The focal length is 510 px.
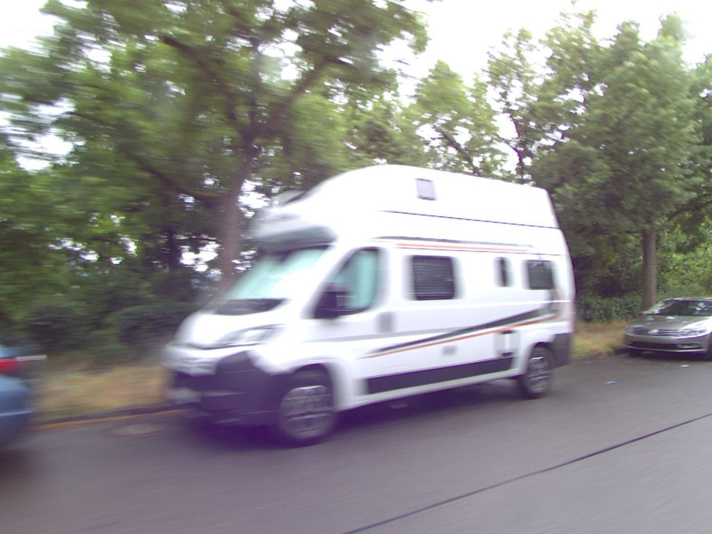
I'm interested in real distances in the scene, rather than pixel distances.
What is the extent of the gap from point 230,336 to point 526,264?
445cm

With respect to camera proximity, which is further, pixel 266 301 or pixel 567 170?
pixel 567 170

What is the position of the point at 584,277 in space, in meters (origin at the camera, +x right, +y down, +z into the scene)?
(9.83, 0.47, 22.76)

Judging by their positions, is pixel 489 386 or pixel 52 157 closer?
pixel 52 157

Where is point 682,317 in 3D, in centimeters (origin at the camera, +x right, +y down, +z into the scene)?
(750, 114, 1232)

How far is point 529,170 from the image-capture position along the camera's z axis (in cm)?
1336

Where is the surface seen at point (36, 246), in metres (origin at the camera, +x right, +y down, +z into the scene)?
(-7.91, -0.48, 11.99)

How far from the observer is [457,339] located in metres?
6.46

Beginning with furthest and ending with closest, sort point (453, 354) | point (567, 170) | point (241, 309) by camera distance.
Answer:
point (567, 170)
point (453, 354)
point (241, 309)

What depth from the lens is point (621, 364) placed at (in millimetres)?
10597

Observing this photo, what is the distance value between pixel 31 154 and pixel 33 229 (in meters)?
5.79

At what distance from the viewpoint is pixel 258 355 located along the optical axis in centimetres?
466

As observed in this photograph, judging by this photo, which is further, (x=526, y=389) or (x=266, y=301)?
(x=526, y=389)

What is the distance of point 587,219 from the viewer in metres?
16.3

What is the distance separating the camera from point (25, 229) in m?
12.0

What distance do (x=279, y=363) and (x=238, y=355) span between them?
1.31ft

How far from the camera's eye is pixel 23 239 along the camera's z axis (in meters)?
11.0

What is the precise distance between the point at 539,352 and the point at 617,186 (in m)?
9.40

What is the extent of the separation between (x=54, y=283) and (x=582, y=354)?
40.7 ft

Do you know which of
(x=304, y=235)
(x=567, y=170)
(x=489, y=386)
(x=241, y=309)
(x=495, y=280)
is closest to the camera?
(x=241, y=309)

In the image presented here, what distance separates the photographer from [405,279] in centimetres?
605

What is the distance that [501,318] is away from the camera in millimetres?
7057

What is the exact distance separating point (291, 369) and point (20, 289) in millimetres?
8480
